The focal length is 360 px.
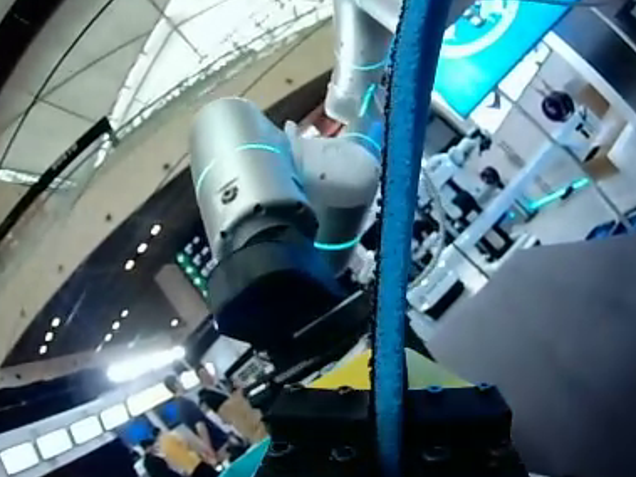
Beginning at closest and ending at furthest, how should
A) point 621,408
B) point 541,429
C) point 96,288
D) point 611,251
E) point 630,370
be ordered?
1. point 621,408
2. point 630,370
3. point 541,429
4. point 611,251
5. point 96,288

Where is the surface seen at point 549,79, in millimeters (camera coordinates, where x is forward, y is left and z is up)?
(2584, -2133, 1511)

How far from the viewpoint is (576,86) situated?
2.292 meters

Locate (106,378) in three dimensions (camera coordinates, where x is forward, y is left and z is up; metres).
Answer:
(5.803, 4.363, -2.780)

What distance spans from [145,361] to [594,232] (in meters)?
7.522

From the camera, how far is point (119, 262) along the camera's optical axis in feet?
21.766

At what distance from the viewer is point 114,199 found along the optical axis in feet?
19.846

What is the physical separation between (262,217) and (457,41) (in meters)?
1.326

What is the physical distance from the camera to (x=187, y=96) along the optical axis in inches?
232.13

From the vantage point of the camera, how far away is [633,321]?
24.6 centimetres

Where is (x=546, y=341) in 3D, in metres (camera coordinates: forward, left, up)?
(0.390, -0.297, -0.146)

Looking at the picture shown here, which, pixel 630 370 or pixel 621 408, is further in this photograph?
pixel 630 370

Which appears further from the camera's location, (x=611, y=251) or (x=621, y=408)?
(x=611, y=251)

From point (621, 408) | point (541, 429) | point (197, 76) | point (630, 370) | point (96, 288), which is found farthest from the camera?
point (96, 288)

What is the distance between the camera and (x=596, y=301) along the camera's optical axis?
13.50 inches

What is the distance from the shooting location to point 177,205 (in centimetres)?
657.7

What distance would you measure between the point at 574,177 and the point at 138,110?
7.361 meters

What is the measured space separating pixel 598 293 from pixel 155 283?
747.7 cm

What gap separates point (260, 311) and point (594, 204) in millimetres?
3359

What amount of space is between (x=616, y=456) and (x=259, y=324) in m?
0.273

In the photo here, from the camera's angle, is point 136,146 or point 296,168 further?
point 136,146

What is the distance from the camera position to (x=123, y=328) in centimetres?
661.2

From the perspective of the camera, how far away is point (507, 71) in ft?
3.723
